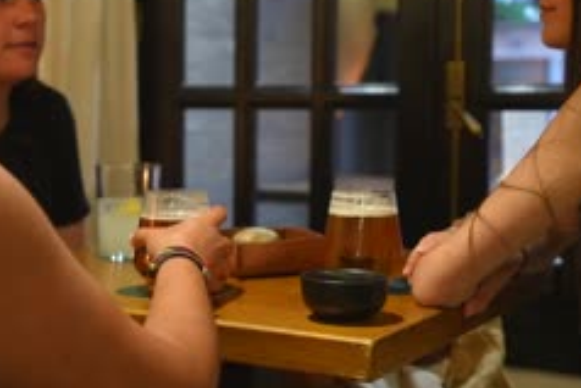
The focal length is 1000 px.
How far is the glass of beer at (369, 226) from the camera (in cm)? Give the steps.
Opposite edges: (363, 176), (363, 268)
Physical size: about 12.8 cm
Size in pixels = 268 - 176 = 92 px
Depth = focal length * physical size / size in pixels = 1000 * 12.8 / 92 = 139.1 cm
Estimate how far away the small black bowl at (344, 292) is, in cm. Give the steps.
Opposite edges: (301, 294), (387, 294)
Physical size: about 9.6 cm
Size in pixels = 387 - 301 = 86 px
Depth = focal length * physical size / size in pixels = 1000 * 9.6 / 86 = 111.6 cm
